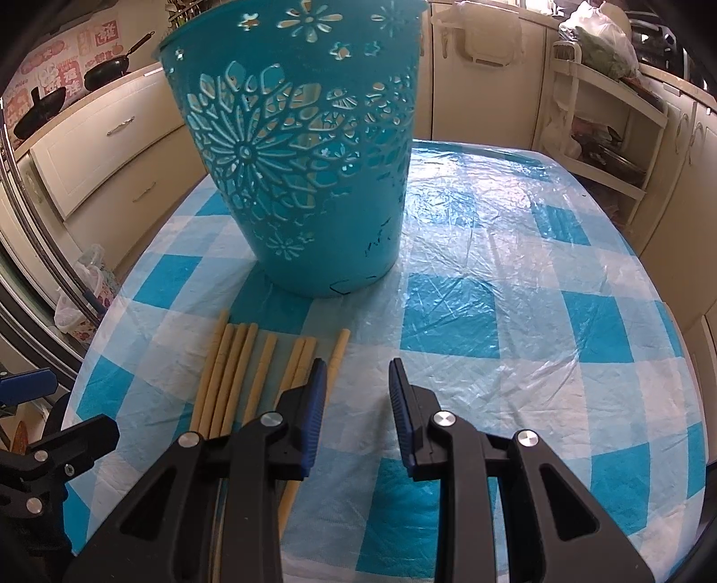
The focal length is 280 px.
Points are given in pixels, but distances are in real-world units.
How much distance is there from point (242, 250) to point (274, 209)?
0.105 meters

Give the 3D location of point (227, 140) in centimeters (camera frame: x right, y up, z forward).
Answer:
(-4.9, 5.9, 8.2)

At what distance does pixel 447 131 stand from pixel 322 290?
909mm

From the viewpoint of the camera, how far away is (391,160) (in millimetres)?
111

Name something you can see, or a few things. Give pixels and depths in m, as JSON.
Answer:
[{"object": "basket", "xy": [291, 171], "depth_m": 0.094}, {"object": "tabletop", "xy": [516, 278], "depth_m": 0.162}]

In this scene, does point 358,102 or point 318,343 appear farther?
point 318,343

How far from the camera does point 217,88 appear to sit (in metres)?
0.063

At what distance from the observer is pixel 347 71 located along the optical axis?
6.7cm

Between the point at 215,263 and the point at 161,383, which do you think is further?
the point at 215,263

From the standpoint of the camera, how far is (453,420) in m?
0.075

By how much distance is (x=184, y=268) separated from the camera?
0.194 m

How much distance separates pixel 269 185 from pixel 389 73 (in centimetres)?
6.4

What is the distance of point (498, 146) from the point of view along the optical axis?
2.483 feet

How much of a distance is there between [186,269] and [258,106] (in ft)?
0.553

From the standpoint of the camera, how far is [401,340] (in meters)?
0.143

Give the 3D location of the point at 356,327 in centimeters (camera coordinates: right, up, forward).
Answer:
(-0.1, -1.5, 15.0)

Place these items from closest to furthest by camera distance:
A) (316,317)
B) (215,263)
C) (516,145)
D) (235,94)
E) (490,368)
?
(235,94), (490,368), (316,317), (215,263), (516,145)

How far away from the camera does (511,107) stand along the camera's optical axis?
626 mm
